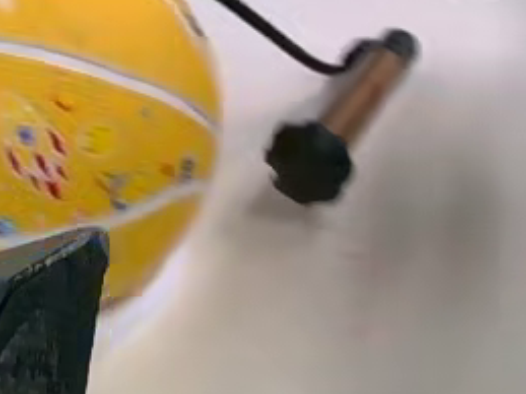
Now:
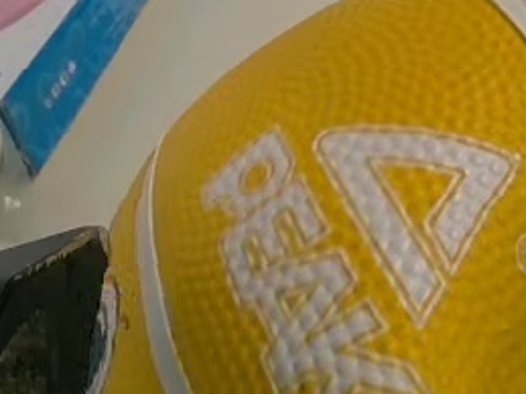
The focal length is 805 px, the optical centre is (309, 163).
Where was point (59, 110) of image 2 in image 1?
out of view
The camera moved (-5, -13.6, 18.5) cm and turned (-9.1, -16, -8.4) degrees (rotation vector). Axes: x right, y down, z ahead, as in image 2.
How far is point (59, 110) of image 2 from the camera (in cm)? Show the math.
Match in image 1: out of view, so can't triangulate
Depth by eye: about 36.8 cm
